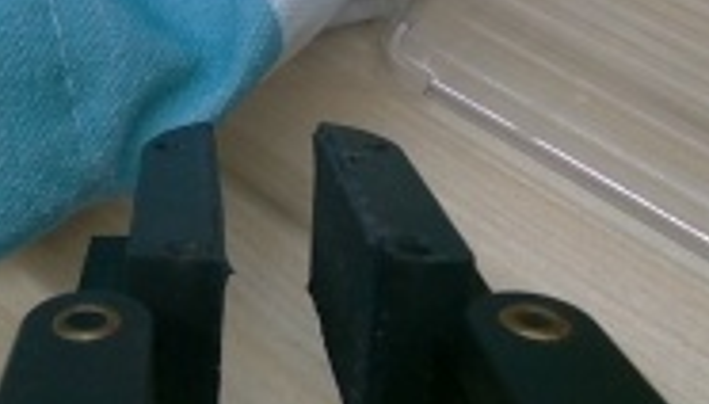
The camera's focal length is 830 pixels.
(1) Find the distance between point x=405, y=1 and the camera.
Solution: approximately 0.180 meters
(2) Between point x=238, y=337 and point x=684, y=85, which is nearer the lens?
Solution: point x=238, y=337
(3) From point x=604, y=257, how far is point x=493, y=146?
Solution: approximately 0.029 meters
